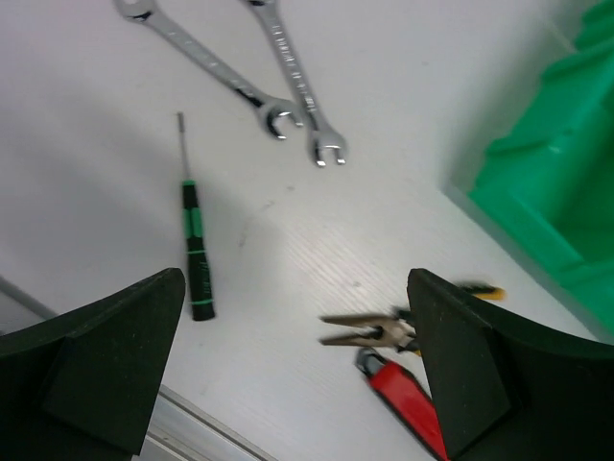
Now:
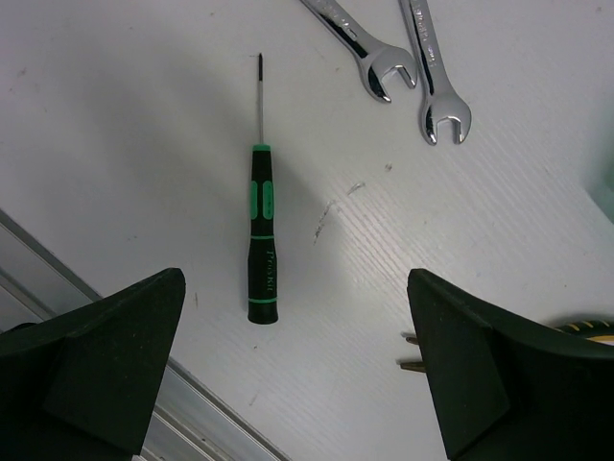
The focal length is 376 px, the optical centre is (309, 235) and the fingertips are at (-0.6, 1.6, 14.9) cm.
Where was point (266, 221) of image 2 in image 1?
[198, 239]
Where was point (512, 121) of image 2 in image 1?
[378, 144]
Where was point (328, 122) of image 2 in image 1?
[239, 158]
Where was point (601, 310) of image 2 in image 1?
[474, 277]
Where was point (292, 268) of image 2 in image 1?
[224, 274]
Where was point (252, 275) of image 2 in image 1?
[191, 282]
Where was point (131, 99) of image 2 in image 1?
[77, 156]
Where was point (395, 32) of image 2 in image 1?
[281, 88]
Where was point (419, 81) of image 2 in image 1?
[303, 122]
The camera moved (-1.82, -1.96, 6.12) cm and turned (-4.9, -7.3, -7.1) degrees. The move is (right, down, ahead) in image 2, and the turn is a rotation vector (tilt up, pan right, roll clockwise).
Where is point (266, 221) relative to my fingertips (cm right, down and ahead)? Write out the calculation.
Match in image 1: (198, 239)
Lens distortion: small
Without the rotation = (198, 239) rotated by (4.9, 7.3, 7.1) degrees = (250, 197)
Parallax in y = 197 - 221 = -24 px
Pixels from centre = 197 - 235 = -38 px
Depth = (focal length * move down - pixels from centre * move ahead) / parallax = (376 * (-1.96) - (-38) * 6.12) / (-24) = (-736.96 - (-232.56)) / (-24) = -504.4 / (-24) = 21.0 cm
Right of the camera = (x - centre x) * depth / focal length = (266 - 309) * 21.0 / 376 = -2.4 cm
Down from the camera = (y - centre y) * depth / focal length = (221 - 235) * 21.0 / 376 = -0.8 cm
From the fingertips = (right, down, depth) - fingertips = (-2.4, -0.8, 21.0) - (-0.6, 1.6, 14.9) = (-1.8, -2.4, 6.1) cm
If I closed now, would that point be between the fingertips? no
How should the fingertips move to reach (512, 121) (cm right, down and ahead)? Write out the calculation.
Match in image 1: (378, 144)
Lens distortion: small
Without the rotation = (378, 144) rotated by (4.9, 7.3, 7.1) degrees = (445, 118)
Parallax in x = 445 - 512 = -67 px
Pixels from centre = 445 - 309 = 136 px
Depth = (focal length * move right - pixels from centre * move ahead) / parallax = (376 * (-1.82) - 136 * 6.12) / (-67) = (-684.32 - 832.32) / (-67) = -1516.64 / (-67) = 22.6 cm
Right of the camera ~ 12.3 cm
Down from the camera ~ -7.0 cm
From the fingertips = (right, down, depth) - fingertips = (12.3, -7.0, 22.6) - (-0.6, 1.6, 14.9) = (12.9, -8.6, 7.7) cm
If I closed now, would that point be between the fingertips? no
